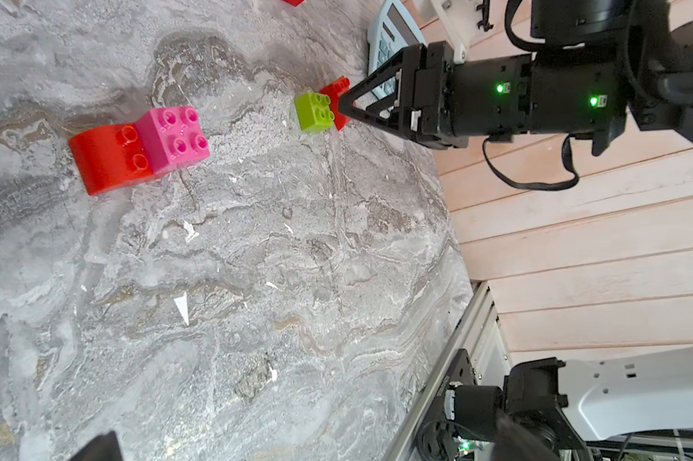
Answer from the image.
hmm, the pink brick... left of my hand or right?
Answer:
Left, I think.
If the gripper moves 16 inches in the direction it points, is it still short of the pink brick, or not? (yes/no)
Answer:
no
